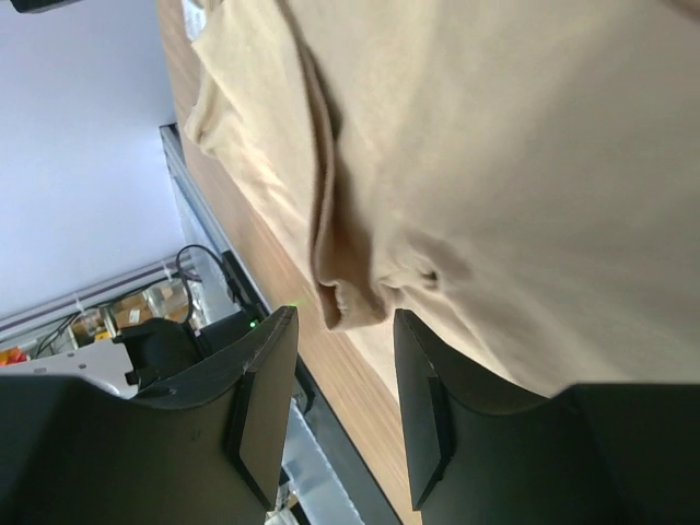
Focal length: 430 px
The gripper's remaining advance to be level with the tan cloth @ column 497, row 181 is 2.0 cm.
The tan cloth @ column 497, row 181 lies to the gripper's right.
